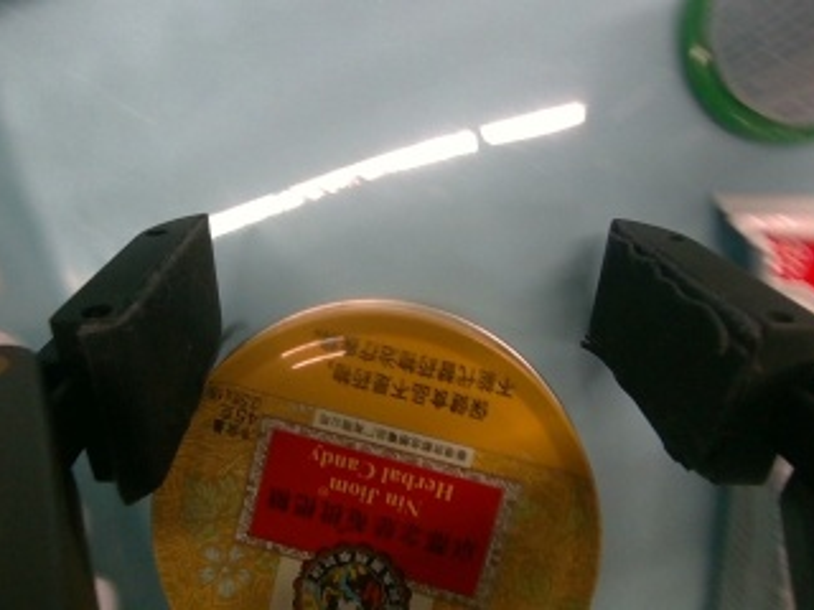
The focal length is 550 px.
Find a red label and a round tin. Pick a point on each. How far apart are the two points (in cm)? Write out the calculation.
Red label: at (349, 496), depth ≈ 8.0 cm
Round tin: at (380, 463), depth ≈ 7.9 cm
Difference in the image plane ≈ 0.7 cm
Depth difference = 8.0 - 7.9 = 0.1 cm
Total distance = √(difference in the image plane² + depth difference²) = √(0.7² + 0.1²) = 0.7 cm
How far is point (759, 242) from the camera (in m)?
0.095
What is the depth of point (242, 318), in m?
0.105
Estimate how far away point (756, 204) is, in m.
0.100
